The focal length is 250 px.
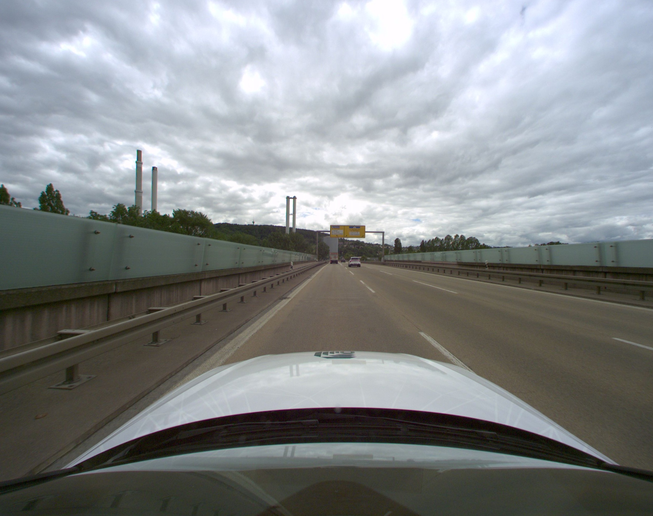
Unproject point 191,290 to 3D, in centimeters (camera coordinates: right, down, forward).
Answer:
(-375, 90, 698)

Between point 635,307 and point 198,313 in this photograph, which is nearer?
point 198,313

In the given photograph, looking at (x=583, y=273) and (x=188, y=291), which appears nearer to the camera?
(x=188, y=291)

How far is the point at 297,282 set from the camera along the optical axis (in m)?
15.1

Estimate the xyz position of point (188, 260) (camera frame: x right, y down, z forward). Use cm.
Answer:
(-374, 6, 678)

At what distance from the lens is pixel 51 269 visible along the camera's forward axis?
3.57 metres

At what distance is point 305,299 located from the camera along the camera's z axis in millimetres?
9255

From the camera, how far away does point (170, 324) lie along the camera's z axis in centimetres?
406

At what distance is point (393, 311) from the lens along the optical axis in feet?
23.1

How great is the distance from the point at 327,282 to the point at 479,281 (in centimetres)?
951

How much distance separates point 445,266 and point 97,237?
22710 mm

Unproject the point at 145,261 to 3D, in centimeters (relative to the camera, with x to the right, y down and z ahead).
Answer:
(-378, 7, 526)

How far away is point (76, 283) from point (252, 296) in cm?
584

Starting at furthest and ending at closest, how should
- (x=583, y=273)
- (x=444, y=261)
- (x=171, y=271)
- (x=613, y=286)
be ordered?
(x=444, y=261), (x=583, y=273), (x=613, y=286), (x=171, y=271)

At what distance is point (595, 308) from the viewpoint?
7.09 metres

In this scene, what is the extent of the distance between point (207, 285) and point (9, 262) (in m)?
4.83

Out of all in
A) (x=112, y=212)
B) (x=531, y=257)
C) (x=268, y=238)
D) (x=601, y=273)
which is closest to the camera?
(x=601, y=273)

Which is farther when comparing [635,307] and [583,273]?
[583,273]

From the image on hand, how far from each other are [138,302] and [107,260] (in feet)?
3.64

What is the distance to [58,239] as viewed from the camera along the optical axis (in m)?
3.59

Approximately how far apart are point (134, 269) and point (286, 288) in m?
7.44

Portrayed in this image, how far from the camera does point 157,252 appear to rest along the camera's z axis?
560 centimetres

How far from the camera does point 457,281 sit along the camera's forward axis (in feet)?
50.0
